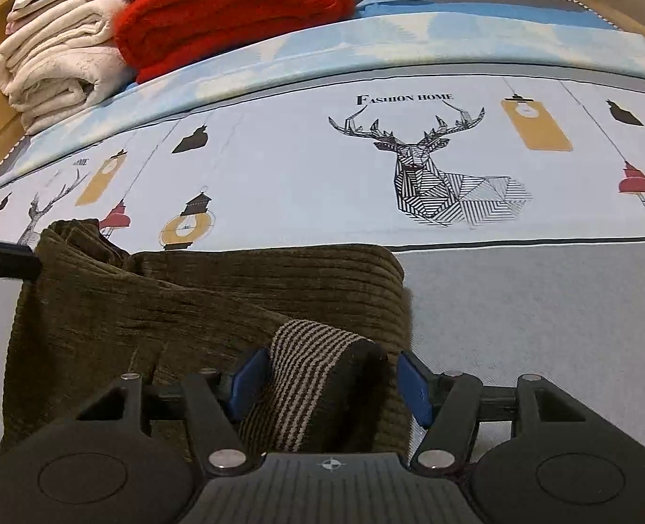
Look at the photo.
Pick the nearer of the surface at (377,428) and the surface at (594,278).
The surface at (377,428) is closer to the camera.
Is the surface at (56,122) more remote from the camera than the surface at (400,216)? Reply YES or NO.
YES
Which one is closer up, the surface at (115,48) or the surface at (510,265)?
That's the surface at (510,265).
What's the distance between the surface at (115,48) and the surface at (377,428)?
Roughly 1091 mm.
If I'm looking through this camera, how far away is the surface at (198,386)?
88 mm, roughly.
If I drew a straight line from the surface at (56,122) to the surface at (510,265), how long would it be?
Estimated: 1278 mm.
